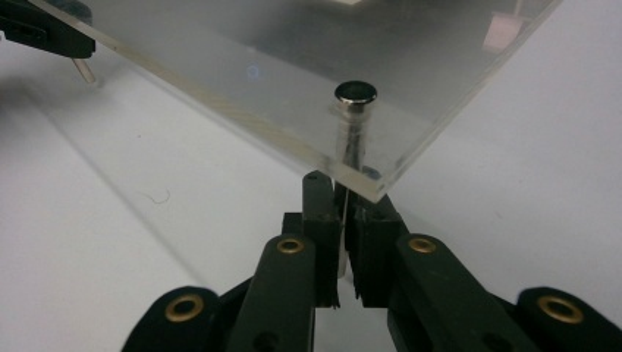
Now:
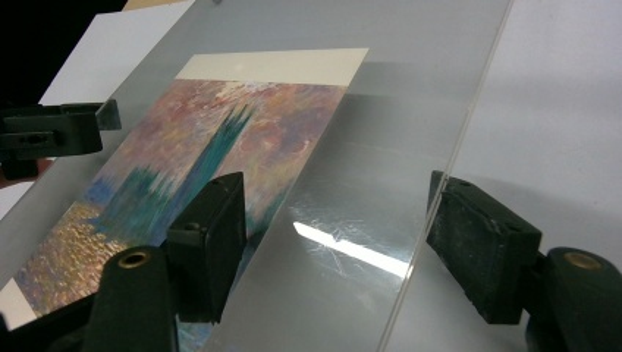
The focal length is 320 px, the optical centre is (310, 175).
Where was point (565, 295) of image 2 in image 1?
on the gripper
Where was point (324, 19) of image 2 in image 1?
out of view
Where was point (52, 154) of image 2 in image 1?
moved
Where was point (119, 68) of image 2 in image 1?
out of view
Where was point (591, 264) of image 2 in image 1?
on the gripper
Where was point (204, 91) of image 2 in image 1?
out of view
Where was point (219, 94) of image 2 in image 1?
out of view
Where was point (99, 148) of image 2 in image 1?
moved
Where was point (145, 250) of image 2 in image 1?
on the gripper
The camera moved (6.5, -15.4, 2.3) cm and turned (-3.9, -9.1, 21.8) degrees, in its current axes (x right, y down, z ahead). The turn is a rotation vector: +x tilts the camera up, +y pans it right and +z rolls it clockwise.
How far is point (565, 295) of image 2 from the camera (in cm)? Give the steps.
In image 1: it moves with the camera, so can't triangulate
Depth by eye ~ 5.4 cm
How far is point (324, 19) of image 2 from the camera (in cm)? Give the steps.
In image 1: out of view, so can't triangulate
Depth by eye ~ 19.6 cm
